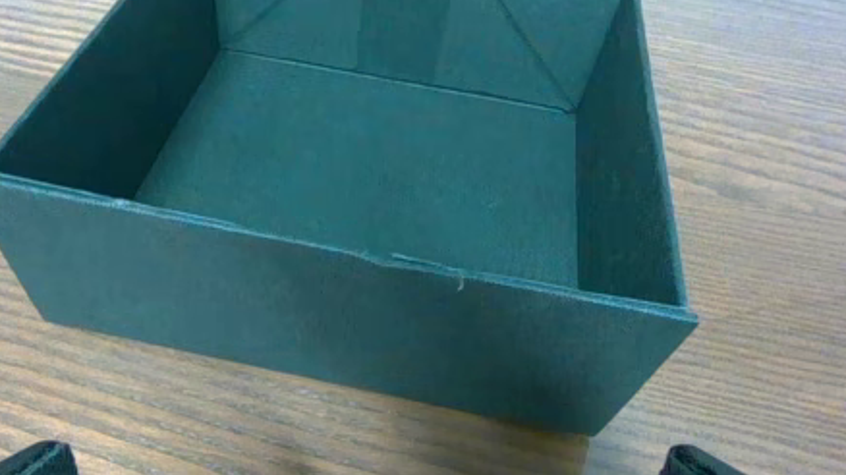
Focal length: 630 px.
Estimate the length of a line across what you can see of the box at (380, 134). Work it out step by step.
Actual size ~ 19.3 cm
Endpoints: (64, 66), (668, 197)
Apparent size = sqrt((668 - 64)**2 + (197 - 66)**2) = 618 px
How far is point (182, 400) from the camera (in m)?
0.218
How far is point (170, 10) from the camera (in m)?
0.269
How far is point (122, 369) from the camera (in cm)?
22.4
